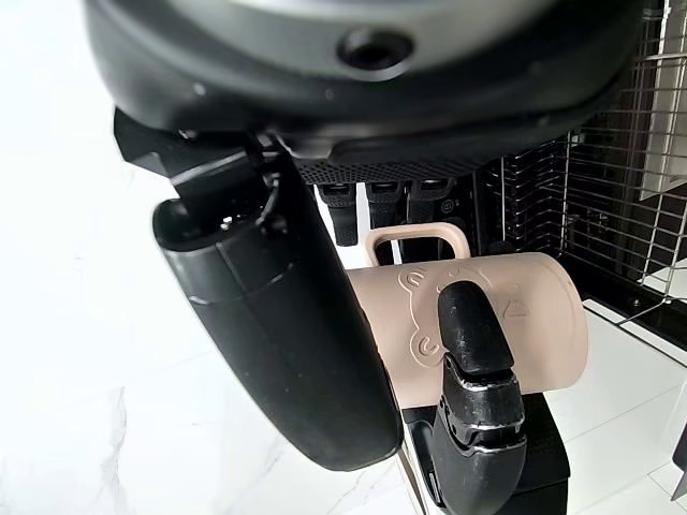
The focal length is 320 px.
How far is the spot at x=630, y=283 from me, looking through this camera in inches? 17 inches
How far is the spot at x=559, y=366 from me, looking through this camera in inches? 6 inches
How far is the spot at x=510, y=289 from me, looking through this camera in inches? 6 inches
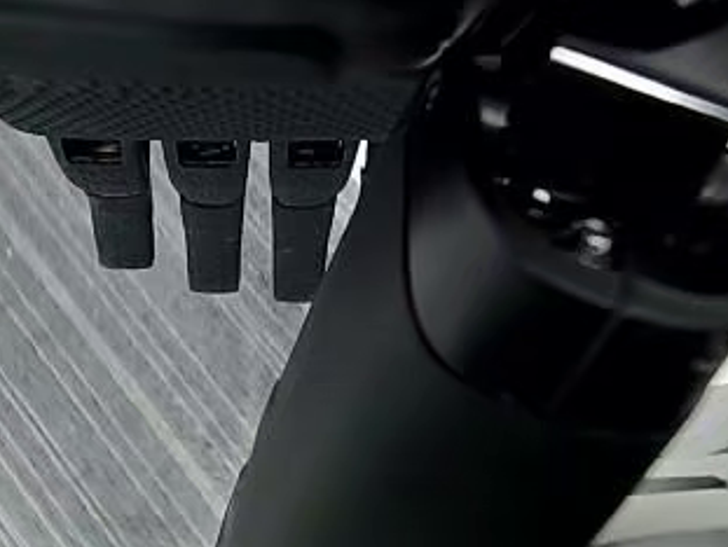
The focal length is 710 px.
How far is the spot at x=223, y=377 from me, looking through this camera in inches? 23 inches
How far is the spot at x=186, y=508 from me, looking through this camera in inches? 22 inches
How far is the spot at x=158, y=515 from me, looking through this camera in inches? 22 inches
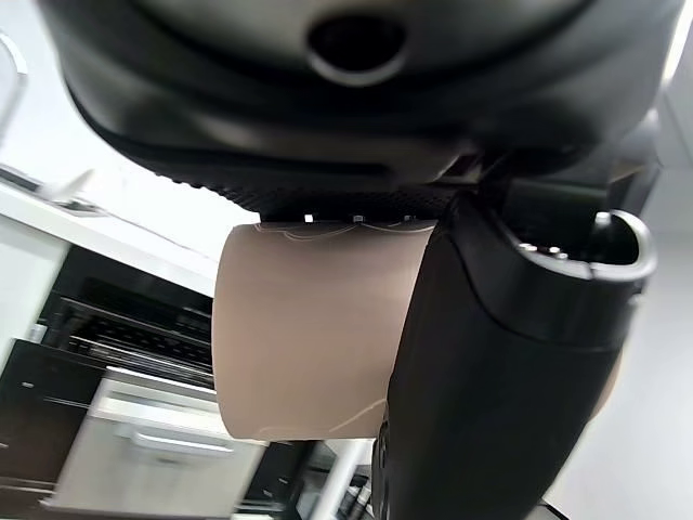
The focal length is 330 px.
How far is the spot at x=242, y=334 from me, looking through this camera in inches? 4 inches
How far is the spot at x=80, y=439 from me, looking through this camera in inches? 19 inches
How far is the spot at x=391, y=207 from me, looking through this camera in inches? 4 inches
